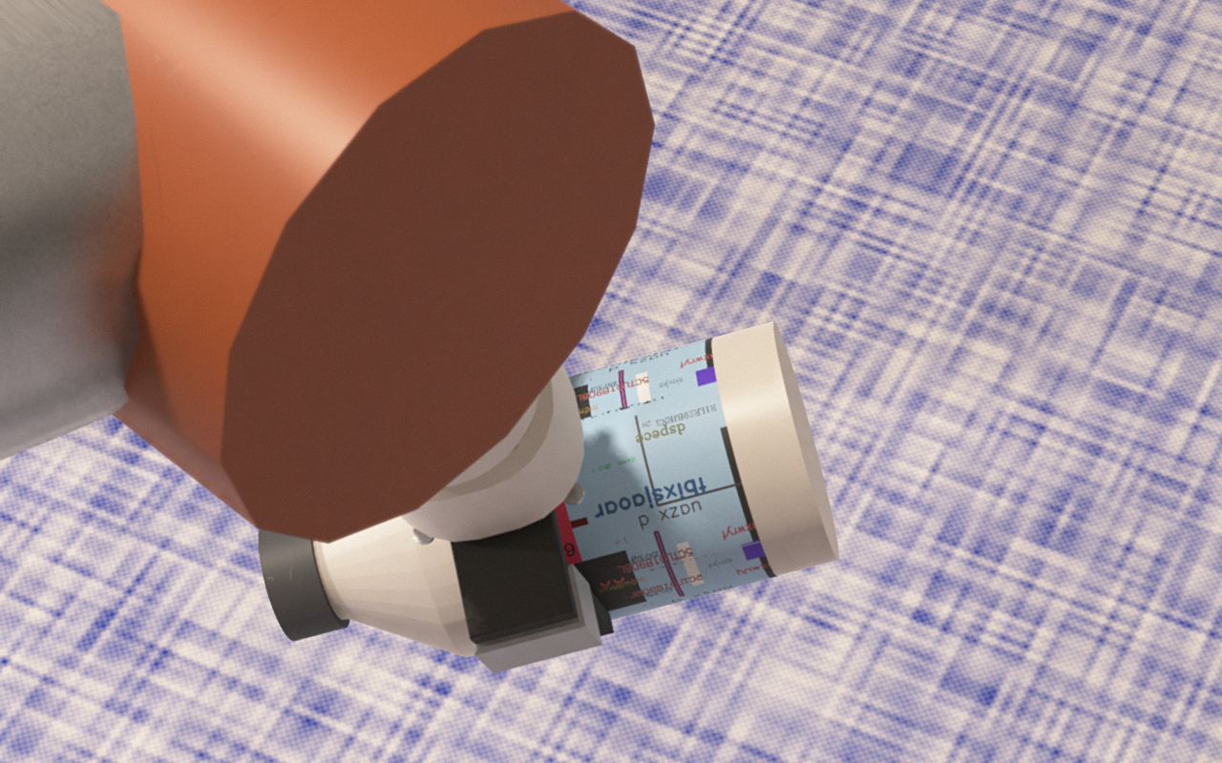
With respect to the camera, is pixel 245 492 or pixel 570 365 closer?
pixel 245 492

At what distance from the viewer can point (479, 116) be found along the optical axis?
46.2 cm

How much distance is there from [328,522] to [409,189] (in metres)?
0.064

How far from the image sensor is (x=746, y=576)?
2.330ft

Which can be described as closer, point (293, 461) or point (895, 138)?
point (293, 461)

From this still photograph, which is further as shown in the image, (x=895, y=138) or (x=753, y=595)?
(x=895, y=138)

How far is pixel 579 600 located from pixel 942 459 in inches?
12.61

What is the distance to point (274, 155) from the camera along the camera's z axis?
442mm

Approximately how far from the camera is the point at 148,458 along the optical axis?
3.167 ft

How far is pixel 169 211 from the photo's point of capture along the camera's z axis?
45.0 centimetres

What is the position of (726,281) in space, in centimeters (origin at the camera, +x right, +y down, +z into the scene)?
(3.9, -3.3, 101.4)

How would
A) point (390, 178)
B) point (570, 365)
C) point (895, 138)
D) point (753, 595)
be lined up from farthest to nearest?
point (895, 138)
point (570, 365)
point (753, 595)
point (390, 178)

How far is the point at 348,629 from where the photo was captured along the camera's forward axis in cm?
92.1

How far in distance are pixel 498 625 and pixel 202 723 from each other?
262mm

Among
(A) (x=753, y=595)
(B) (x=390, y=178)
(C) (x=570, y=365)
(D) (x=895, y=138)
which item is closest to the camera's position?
(B) (x=390, y=178)

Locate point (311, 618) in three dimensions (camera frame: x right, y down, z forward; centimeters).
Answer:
(-7.1, 5.7, 72.3)

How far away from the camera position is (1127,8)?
110.3cm

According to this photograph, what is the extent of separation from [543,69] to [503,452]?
169mm

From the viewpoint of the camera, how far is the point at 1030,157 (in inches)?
41.43

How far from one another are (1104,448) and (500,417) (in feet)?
1.583

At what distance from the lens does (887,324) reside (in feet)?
3.286

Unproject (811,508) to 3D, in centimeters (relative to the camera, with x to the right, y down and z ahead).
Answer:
(4.6, 2.9, 69.4)

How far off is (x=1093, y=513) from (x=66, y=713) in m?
0.322
